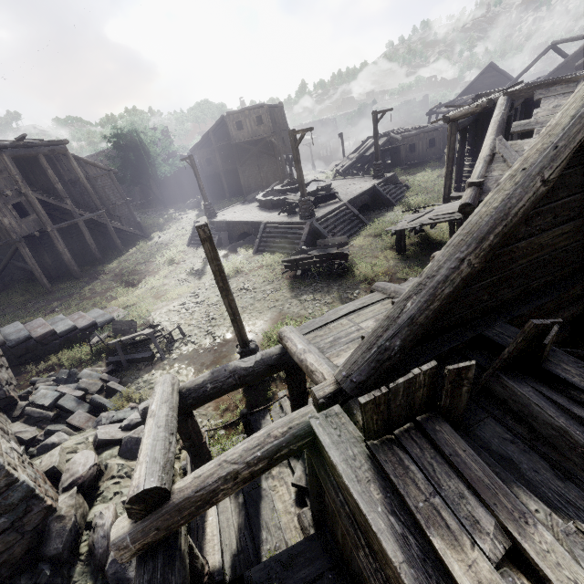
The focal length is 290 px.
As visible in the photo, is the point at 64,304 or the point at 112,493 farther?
the point at 64,304

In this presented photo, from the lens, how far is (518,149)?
10984 millimetres

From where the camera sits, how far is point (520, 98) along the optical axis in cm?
1243

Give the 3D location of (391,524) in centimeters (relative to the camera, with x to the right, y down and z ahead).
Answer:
(77, 178, 224)

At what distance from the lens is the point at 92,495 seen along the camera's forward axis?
6090 millimetres

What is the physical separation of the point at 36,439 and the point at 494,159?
17.5 metres

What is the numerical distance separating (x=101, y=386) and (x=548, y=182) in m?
11.8

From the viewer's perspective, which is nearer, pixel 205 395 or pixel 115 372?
pixel 205 395

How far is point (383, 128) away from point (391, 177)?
63036mm

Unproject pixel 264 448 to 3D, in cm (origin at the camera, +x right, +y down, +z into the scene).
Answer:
(-30, 169, 316)

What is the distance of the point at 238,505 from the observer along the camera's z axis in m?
5.52

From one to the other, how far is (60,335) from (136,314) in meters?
3.03

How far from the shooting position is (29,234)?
1966 cm

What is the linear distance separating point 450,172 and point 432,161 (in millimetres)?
18383

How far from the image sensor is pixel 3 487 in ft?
15.2

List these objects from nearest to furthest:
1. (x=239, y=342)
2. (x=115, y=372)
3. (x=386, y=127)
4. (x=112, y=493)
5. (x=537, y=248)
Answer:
(x=537, y=248), (x=112, y=493), (x=239, y=342), (x=115, y=372), (x=386, y=127)

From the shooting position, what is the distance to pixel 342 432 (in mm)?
3014

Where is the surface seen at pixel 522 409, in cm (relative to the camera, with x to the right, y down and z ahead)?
(221, 112, 280)

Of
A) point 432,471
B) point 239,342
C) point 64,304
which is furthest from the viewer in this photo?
point 64,304

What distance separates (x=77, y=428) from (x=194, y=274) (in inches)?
426

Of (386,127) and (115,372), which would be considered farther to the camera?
(386,127)

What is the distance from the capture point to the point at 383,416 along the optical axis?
2635 millimetres

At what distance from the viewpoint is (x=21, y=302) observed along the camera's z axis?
1962cm
